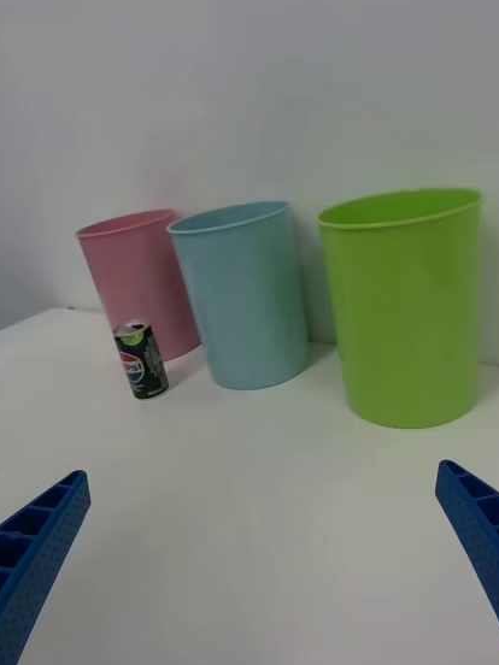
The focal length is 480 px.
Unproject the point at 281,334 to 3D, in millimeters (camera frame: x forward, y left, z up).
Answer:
(609, -41, -3)

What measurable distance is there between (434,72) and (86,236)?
48.5 centimetres

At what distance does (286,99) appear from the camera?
1.839 feet

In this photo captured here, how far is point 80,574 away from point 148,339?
1.011 ft

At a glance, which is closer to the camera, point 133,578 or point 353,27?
point 133,578

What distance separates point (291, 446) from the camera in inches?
19.96

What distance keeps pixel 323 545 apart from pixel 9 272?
1125mm

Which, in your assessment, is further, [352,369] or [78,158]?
[78,158]

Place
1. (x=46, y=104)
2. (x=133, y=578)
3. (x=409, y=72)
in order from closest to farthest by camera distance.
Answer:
(x=133, y=578) < (x=409, y=72) < (x=46, y=104)

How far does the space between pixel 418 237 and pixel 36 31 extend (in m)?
0.706

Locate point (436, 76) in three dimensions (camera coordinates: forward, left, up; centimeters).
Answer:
(45.0, -17.9, 24.4)

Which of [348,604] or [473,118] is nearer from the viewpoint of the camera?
[348,604]

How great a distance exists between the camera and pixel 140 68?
0.667 meters

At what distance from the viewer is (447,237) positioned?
1.298 feet

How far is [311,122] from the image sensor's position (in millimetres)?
556

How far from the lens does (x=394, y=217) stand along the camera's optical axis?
0.530 meters

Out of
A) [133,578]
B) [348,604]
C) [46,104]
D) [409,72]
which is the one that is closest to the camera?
[348,604]

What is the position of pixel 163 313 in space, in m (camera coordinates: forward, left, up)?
(0.744, 0.134, 0.029)

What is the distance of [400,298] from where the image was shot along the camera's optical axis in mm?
420

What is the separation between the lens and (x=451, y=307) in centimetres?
42.5

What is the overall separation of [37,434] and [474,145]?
0.621 metres

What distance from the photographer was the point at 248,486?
46.5 cm

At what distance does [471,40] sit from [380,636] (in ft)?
1.605
